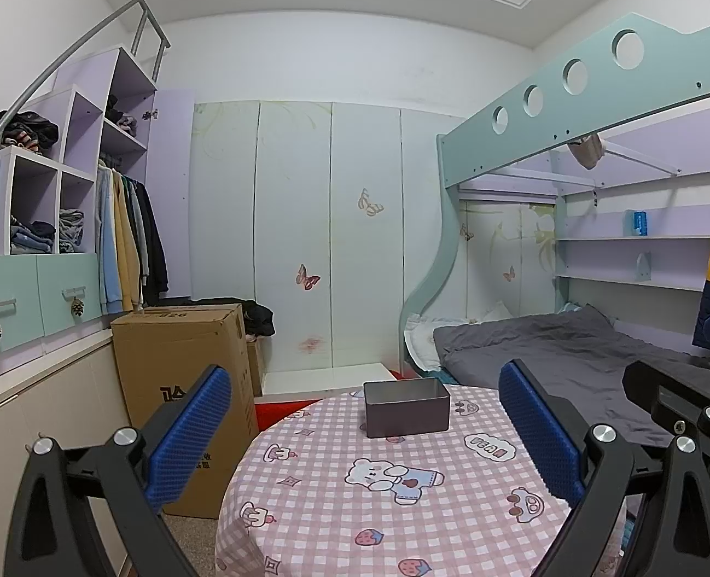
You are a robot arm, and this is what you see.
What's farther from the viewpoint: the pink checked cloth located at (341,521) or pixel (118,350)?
pixel (118,350)
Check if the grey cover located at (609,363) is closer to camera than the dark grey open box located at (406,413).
no
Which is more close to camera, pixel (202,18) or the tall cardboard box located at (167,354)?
the tall cardboard box located at (167,354)
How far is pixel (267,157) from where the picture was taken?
1627 millimeters
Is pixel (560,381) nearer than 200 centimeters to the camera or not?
yes
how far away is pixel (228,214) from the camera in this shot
1619 millimeters
